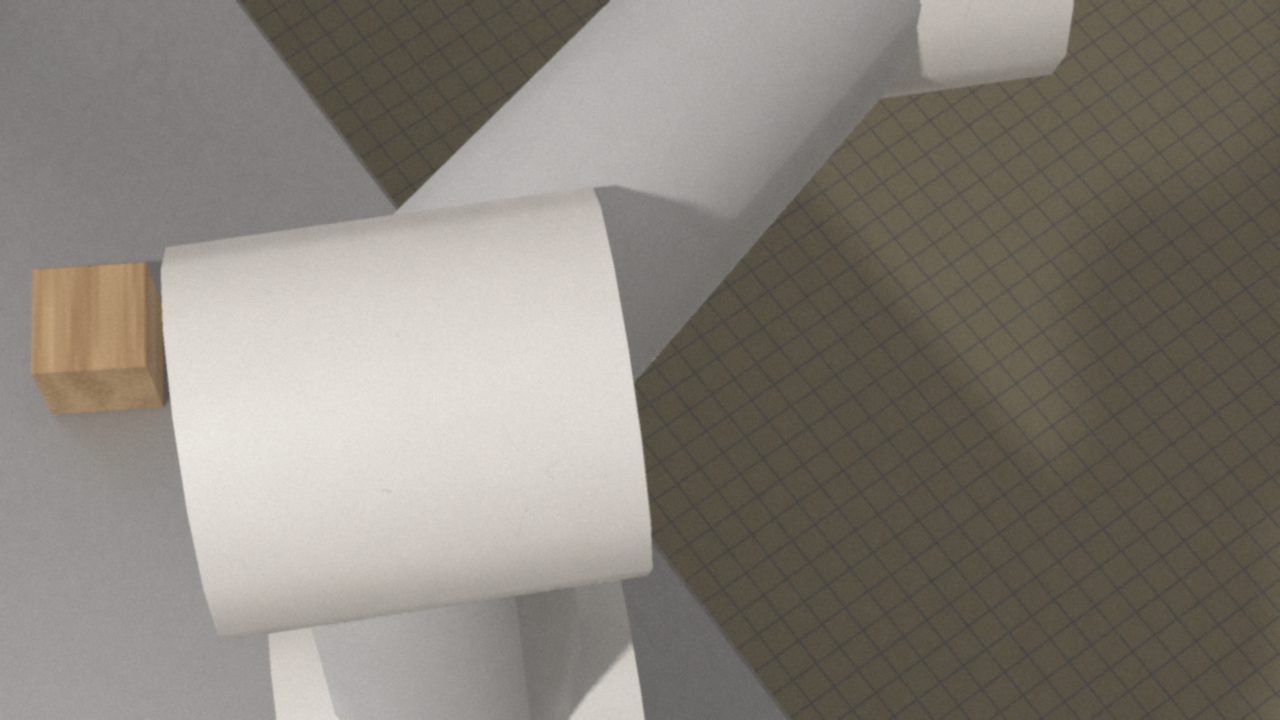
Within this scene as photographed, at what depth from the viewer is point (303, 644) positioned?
2.934ft

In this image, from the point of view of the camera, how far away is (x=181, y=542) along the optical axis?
1146 millimetres

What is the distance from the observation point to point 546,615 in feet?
2.660

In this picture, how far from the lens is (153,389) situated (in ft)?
3.770

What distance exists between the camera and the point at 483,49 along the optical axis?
203.6cm

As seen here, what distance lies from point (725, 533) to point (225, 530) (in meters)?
1.209

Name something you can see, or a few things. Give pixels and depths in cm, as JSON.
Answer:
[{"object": "cube", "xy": [97, 338], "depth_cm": 112.9}]

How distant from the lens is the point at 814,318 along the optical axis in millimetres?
1957

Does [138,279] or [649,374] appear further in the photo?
[649,374]

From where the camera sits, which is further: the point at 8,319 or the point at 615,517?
the point at 8,319

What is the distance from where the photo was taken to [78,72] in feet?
4.028

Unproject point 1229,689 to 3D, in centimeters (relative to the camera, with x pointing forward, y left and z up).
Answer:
(185.8, -39.3, -22.0)

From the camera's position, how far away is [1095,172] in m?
2.002

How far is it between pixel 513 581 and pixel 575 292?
80 mm

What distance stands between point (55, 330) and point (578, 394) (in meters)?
0.483

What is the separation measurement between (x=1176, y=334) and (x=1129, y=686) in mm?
260

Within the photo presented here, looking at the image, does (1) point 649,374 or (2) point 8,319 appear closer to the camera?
(2) point 8,319

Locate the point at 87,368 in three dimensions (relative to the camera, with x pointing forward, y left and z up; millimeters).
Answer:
(1125, 223, -3)
